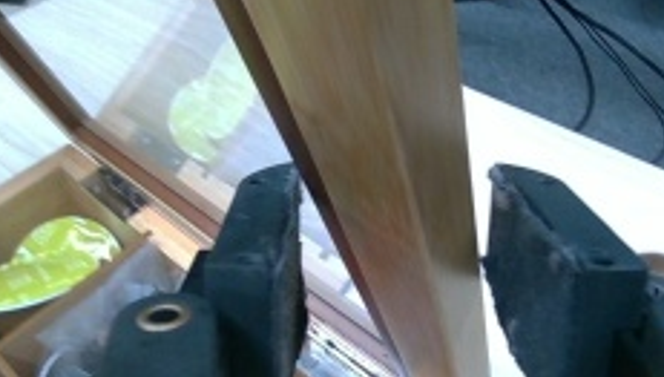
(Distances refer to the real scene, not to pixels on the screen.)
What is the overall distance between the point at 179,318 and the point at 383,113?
0.033 meters

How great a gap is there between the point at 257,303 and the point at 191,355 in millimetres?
11

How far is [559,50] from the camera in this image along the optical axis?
1526 mm

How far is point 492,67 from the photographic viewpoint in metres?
1.496

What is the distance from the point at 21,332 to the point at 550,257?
211 millimetres

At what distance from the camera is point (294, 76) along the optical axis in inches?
3.11

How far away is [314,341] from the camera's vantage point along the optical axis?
21.7 centimetres

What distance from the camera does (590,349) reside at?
0.074m

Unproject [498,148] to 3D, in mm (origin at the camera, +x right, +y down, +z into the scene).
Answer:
(104, -25, 389)

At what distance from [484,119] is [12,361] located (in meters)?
0.301

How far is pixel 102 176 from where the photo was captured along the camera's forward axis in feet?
0.937

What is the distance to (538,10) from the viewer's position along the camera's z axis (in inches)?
65.48

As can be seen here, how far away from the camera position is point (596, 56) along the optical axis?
1.503 meters

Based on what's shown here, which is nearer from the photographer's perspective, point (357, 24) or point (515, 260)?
point (357, 24)

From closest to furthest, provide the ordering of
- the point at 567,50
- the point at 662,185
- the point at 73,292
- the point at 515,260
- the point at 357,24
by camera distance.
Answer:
the point at 357,24 < the point at 515,260 < the point at 73,292 < the point at 662,185 < the point at 567,50

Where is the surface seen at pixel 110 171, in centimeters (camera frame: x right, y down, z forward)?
(-10.1, -0.8, 28.6)

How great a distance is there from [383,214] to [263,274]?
0.025m

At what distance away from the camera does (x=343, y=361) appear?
0.212 meters

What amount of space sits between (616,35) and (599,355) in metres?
1.678

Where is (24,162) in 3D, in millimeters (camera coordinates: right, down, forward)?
(-202, -17, 412)

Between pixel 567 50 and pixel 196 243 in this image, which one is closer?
pixel 196 243

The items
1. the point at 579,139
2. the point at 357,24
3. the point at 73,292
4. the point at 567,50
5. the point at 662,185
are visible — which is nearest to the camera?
the point at 357,24

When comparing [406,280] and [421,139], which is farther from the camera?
[406,280]
